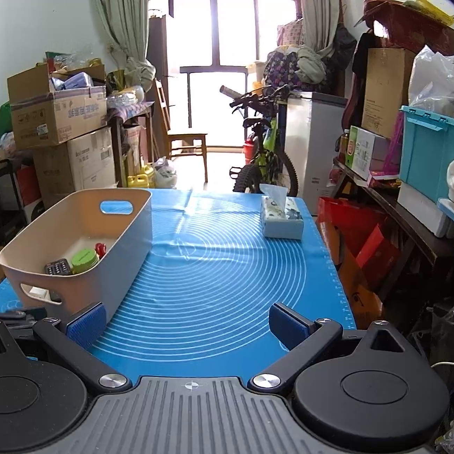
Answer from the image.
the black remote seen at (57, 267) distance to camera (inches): 17.3
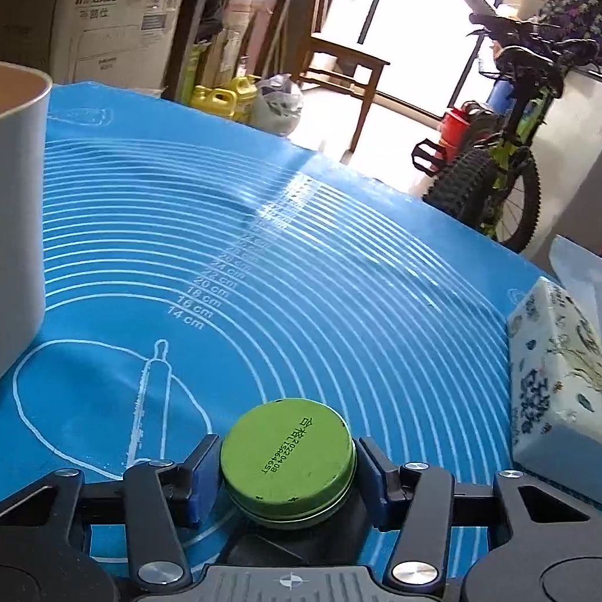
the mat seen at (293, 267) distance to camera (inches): 10.6
